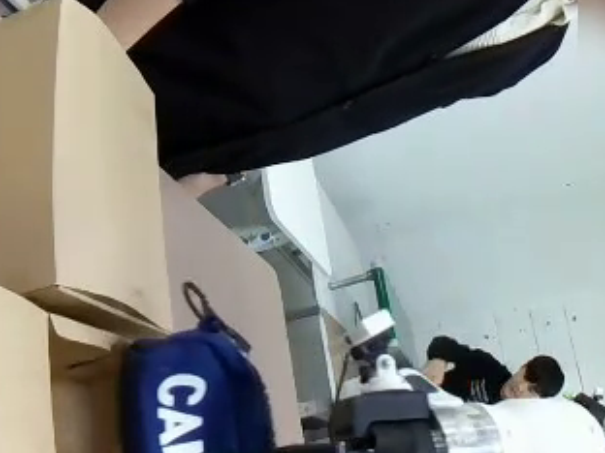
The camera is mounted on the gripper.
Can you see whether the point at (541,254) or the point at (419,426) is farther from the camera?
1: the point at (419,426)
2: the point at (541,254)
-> 2
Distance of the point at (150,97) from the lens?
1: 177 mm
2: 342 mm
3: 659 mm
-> 3
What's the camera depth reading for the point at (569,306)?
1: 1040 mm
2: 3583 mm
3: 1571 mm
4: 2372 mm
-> 2
